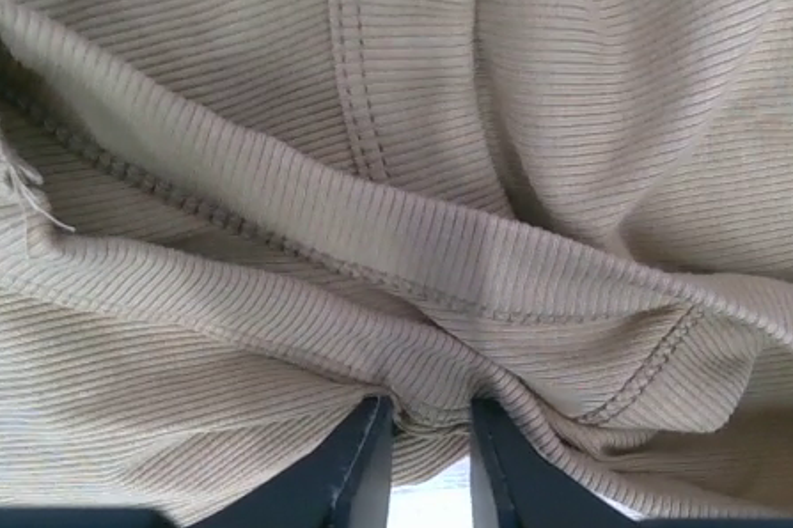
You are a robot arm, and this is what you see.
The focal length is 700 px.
| the cloth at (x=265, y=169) left or right of hand | left |
| end effector to the cloth axial (mm) | 12 |
